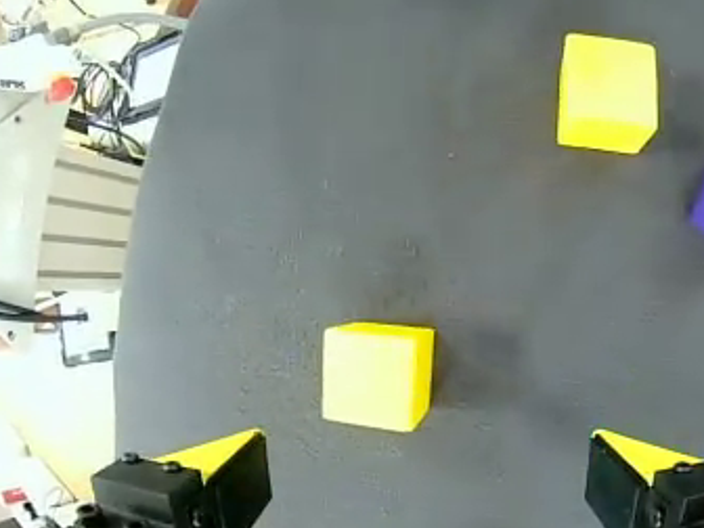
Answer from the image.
The Euclidean distance from the yellow plastic cube near x=378, y=374 to the spot at x=619, y=405 measures 8 cm.
The camera depth at the spot at x=304, y=459 is 17 cm.
Looking at the spot at x=332, y=235 and the yellow plastic cube near x=378, y=374, what sits nearer the lens is the yellow plastic cube near x=378, y=374.
